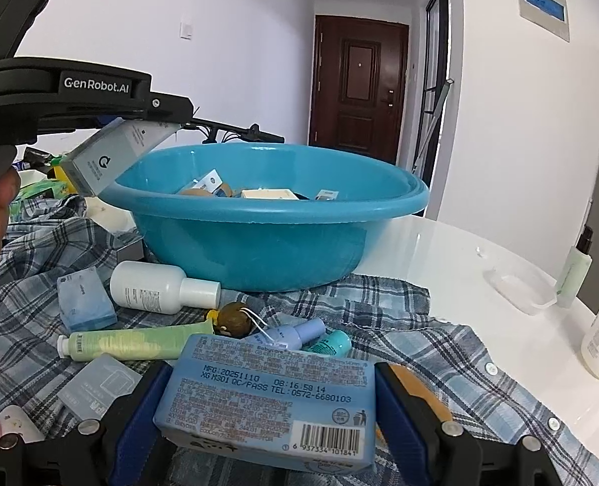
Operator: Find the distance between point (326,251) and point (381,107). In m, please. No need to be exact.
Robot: 4.0m.
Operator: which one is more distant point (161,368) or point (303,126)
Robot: Point (303,126).
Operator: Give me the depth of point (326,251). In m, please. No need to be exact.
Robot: 0.2m.
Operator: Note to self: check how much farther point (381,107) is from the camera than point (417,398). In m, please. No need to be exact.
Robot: 3.6m.
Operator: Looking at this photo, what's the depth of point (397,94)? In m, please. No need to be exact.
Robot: 3.5m.
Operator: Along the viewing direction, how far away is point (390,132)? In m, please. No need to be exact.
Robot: 3.8m.
